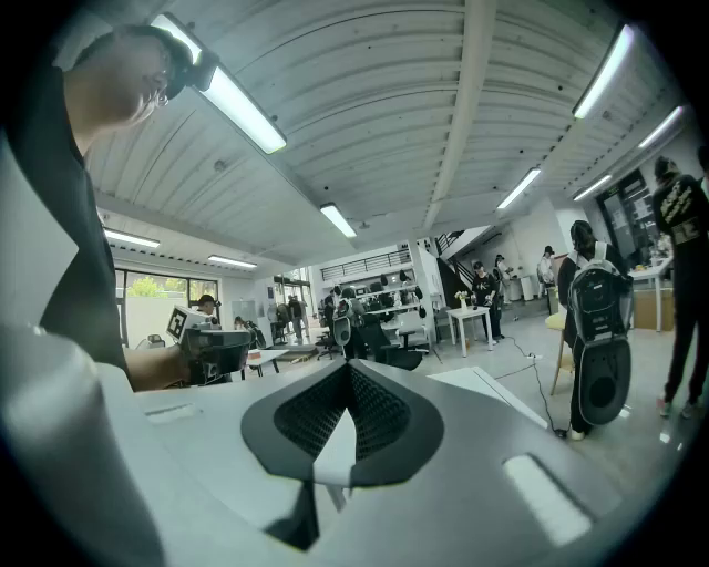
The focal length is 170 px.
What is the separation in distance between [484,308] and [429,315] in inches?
47.45

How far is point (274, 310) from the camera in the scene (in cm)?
491.2

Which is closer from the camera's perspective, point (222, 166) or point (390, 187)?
point (222, 166)

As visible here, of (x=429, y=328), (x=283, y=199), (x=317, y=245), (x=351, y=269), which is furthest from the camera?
(x=351, y=269)

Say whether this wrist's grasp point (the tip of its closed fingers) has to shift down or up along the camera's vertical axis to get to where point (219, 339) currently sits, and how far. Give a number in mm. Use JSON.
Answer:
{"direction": "down", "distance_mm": 73}

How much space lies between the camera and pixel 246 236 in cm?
285.5

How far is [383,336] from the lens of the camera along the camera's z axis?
231.8 cm

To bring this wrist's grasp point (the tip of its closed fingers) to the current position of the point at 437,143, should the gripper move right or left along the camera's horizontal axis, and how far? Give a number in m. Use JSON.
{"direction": "right", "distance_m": 1.006}

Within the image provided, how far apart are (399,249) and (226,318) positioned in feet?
17.27

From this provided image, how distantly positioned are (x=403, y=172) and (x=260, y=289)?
5.18 meters

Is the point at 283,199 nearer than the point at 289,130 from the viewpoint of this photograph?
No

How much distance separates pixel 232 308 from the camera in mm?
4014

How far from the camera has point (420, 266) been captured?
12.209 feet

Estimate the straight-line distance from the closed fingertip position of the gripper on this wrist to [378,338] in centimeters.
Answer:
228.9

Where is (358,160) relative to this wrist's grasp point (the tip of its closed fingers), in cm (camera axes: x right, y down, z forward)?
(9.5, -141.1, 160.9)

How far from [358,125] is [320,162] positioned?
58.1 cm

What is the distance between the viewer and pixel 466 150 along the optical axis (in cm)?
156.5

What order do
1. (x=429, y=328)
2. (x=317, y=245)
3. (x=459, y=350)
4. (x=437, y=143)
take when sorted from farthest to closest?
(x=317, y=245)
(x=429, y=328)
(x=459, y=350)
(x=437, y=143)

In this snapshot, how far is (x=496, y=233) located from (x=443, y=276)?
2353 mm

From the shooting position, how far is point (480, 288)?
9.368 feet

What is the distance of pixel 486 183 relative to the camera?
7.424 feet

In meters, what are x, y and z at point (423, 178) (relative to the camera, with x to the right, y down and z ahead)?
(1.087, -1.464, 2.178)

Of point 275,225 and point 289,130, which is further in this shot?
point 275,225

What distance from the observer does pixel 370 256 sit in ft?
15.56

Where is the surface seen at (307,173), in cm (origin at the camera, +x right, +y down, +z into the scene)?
(-51.7, -123.6, 178.2)

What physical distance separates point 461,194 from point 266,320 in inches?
241.01

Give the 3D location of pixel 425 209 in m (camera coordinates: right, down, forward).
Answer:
(1.529, -1.366, 3.113)
